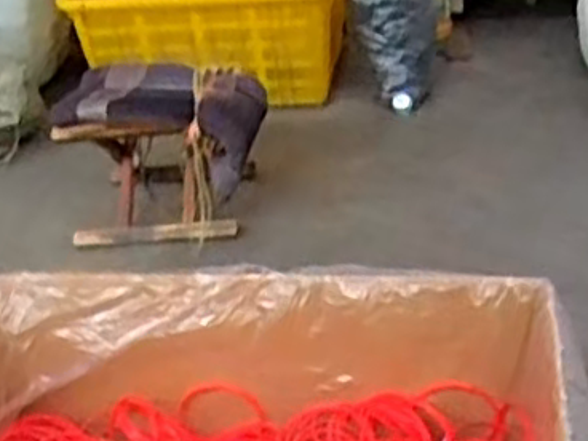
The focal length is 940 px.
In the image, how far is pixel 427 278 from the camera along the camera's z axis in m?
0.856

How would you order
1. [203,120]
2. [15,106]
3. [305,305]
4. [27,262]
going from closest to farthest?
[305,305] → [203,120] → [27,262] → [15,106]

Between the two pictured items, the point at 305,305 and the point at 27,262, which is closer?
the point at 305,305

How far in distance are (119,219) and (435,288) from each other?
0.927m

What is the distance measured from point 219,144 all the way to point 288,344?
643 millimetres

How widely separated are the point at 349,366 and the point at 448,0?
1.492 m

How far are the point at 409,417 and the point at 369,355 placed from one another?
0.235 ft

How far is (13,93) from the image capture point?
186.6 centimetres

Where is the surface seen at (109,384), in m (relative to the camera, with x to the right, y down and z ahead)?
(-0.184, 0.164, 0.947)

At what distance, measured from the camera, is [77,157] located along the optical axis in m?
1.828

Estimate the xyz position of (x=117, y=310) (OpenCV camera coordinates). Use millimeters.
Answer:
(-169, 87, 908)

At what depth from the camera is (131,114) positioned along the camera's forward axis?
1.507 m

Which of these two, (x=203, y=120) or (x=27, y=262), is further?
(x=27, y=262)

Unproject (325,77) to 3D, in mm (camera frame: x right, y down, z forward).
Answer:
(66, -300, 1973)

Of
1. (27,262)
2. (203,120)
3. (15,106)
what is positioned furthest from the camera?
(15,106)

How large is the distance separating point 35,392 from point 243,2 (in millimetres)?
1162

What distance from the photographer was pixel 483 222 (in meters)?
1.596

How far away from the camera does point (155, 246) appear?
1.593 metres

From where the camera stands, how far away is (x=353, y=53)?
196.6 cm

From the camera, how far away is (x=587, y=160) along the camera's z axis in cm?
165.7

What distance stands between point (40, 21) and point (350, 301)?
1.319 metres

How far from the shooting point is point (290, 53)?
1.948 metres
